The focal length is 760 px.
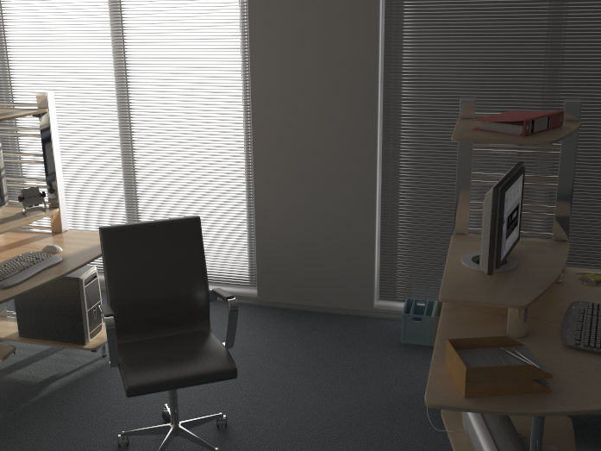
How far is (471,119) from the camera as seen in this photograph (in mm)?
3679

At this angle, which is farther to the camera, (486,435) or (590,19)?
(590,19)

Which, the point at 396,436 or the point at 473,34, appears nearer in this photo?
the point at 396,436

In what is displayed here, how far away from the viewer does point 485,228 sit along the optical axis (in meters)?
3.19

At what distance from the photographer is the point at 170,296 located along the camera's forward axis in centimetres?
363

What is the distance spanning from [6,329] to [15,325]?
0.22ft

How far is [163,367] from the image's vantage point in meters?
3.29

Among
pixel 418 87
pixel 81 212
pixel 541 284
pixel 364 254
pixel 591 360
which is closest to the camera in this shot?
pixel 591 360

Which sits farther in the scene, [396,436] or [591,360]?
[396,436]

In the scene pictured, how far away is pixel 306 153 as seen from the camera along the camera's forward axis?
486cm

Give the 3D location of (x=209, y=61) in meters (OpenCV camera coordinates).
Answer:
(-0.59, -1.06, 4.89)

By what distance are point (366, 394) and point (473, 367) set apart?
1.54m

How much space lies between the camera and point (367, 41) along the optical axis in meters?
4.55

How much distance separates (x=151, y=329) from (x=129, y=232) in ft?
1.60

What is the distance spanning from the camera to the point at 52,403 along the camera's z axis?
4.05m

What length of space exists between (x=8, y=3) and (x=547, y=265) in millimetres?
4017

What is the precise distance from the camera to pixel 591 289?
360 cm

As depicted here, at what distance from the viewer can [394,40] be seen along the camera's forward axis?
4.59 metres

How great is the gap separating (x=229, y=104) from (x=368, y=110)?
0.92 m

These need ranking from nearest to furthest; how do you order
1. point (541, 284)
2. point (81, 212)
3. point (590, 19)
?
point (541, 284)
point (590, 19)
point (81, 212)

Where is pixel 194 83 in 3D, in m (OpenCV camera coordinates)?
(-0.69, -0.93, 4.96)

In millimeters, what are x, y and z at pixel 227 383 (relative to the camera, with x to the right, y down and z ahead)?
(-408, 877, 4243)

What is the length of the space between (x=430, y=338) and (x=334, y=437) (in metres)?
1.15
